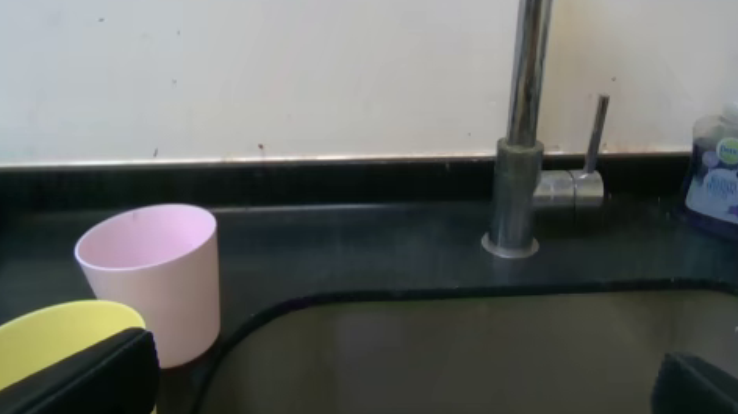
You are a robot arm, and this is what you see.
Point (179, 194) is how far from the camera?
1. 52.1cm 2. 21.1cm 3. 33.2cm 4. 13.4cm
1.
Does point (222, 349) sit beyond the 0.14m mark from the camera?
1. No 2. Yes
2.
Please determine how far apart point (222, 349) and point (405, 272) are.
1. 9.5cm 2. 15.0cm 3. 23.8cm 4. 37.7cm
2.
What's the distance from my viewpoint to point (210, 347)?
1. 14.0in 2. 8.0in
1.
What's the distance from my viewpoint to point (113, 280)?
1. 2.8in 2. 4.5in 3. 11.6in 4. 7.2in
3.
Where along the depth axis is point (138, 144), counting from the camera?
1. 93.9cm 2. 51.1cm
2.
